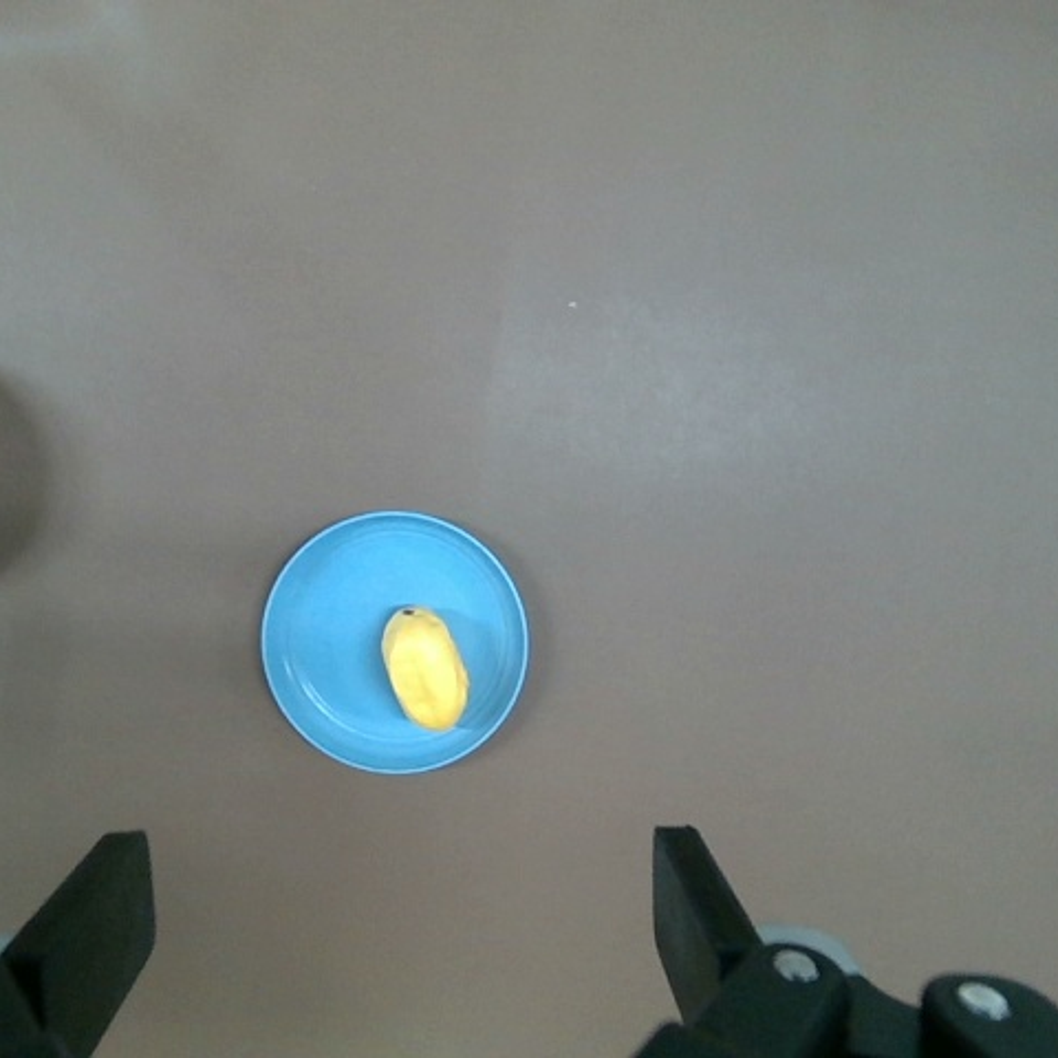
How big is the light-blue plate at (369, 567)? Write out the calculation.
True span ≈ 19.8 cm
Edges: (263, 642), (527, 642)
Apparent span = 527 − 263 = 264 px
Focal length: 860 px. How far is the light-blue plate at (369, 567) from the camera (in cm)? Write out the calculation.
Depth = focal length × true span / apparent span = 860 × 19.8 / 264 = 64.5 cm
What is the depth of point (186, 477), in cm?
65.1
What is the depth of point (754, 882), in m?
0.66
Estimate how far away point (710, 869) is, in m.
0.13
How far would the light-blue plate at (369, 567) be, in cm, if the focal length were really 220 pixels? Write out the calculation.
Depth = focal length × true span / apparent span = 220 × 19.8 / 264 = 16.5 cm
